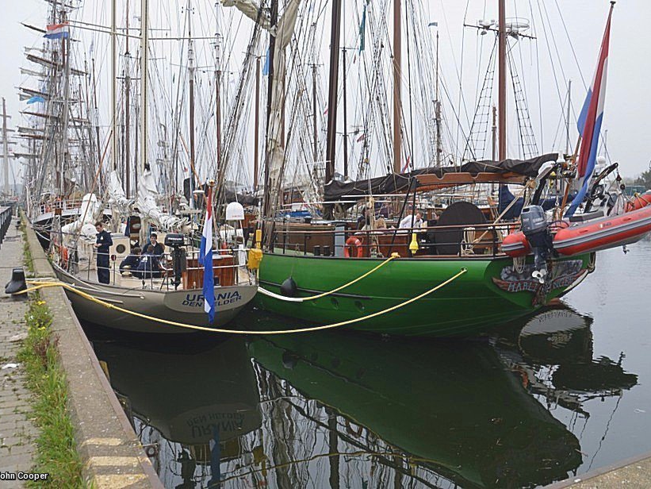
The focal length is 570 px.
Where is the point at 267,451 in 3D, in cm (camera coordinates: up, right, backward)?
(-283, -79, -780)

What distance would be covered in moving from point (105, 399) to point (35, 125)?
58844mm

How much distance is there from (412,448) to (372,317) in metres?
4.39

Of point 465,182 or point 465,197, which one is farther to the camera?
point 465,197

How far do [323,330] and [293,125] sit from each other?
6324 millimetres

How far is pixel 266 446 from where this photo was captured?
26.1ft

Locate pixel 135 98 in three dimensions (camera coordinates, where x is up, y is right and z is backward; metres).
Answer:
(7.07, -9.21, -27.68)

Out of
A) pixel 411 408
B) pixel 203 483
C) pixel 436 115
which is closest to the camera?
pixel 203 483

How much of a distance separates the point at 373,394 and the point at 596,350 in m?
6.30

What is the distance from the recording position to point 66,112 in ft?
70.1

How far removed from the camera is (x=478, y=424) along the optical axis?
28.0 ft

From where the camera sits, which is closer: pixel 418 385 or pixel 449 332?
pixel 418 385

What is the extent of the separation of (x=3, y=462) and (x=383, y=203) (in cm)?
1563

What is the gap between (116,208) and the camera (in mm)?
17989

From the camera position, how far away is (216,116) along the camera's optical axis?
3436 centimetres

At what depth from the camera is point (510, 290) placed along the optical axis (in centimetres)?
1062

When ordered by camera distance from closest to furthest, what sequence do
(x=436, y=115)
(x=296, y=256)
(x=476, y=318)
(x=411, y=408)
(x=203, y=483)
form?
(x=203, y=483)
(x=411, y=408)
(x=476, y=318)
(x=296, y=256)
(x=436, y=115)

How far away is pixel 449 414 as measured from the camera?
8.92m

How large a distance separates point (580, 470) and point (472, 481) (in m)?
1.50

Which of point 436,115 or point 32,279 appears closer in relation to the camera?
point 32,279

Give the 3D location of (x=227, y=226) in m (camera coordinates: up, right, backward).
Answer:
(0.47, -2.59, -15.09)

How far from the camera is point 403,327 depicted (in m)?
12.5

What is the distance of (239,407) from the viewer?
9.49 metres
